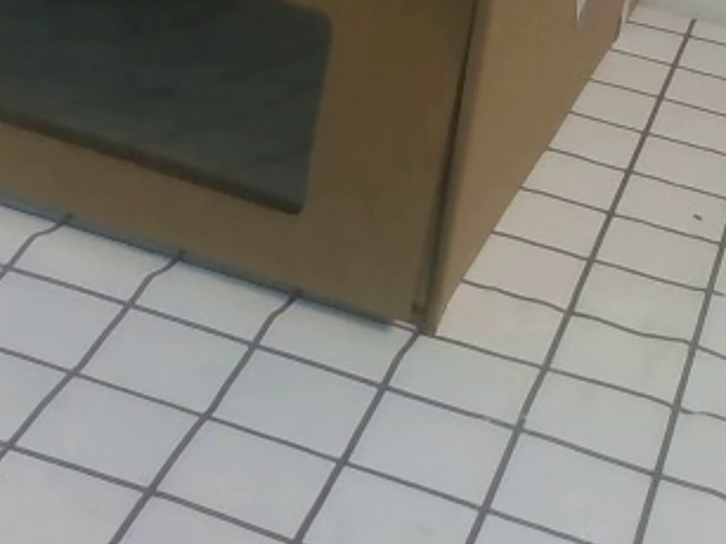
The range from the camera to the surface at 306,360 is 0.49 m.
The range from the camera to the surface at 100,157 is 0.51 m.
The range from the camera to the surface at 684,386 is 0.50 m.
The range from the camera to the surface at 504,240 is 0.56 m.
